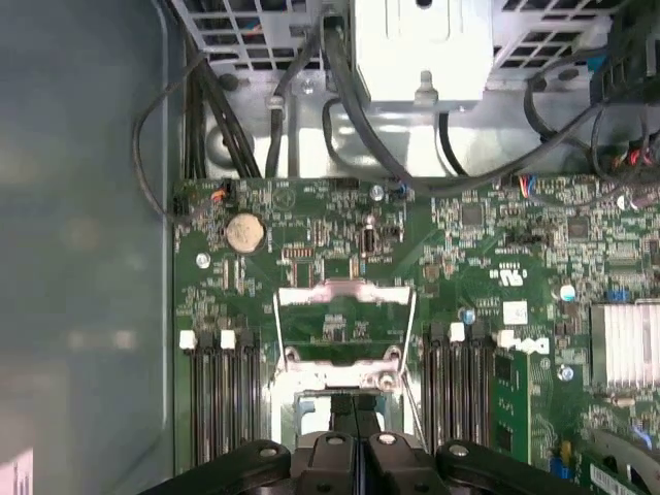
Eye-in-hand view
The cpu cover near column 314, row 295 closer than 0.09 meters to the lens? Yes or no?
no
how far away is the cpu cover near column 314, row 295 from the point at column 184, row 125
Measure in m.
distance from the point at column 184, row 125 to the cpu cover near column 314, row 295 is roughly 0.125 meters
Guess how far the point at column 184, row 125 is from the lens. Measure in m.
The distance from the camera to the point at column 184, row 125 is 0.237 meters.
How far off is the point at column 233, row 157 from whoever took this picture? Measure in m.
The point at column 233, row 157 sits 0.232 meters from the camera.
Give me the depth of the point at column 512, row 422. Measure in m.
The distance from the camera to the point at column 512, row 422 is 0.195 meters.
Checking: how far is the point at column 167, row 399 from my camera right now? Measure in m.
Looking through the camera, the point at column 167, row 399 is about 0.213 meters away.
